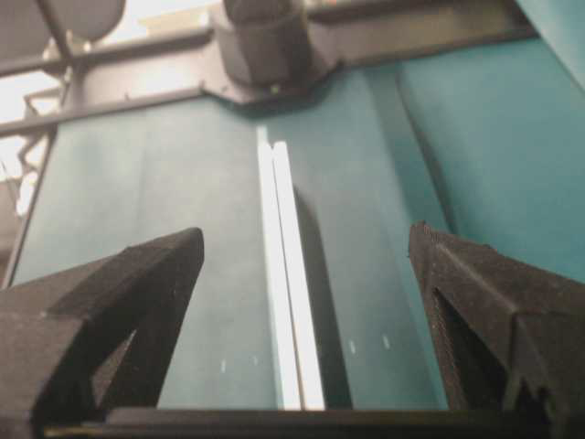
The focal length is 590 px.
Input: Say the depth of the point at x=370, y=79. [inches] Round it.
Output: 31 in.
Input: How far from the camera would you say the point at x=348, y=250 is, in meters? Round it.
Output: 0.59 m.
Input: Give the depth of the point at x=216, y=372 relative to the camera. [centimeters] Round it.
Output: 52 cm.
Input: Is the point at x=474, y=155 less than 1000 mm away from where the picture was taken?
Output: Yes.
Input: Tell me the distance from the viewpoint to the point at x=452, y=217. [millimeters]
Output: 600 mm.
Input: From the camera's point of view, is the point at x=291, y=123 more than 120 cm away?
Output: No.
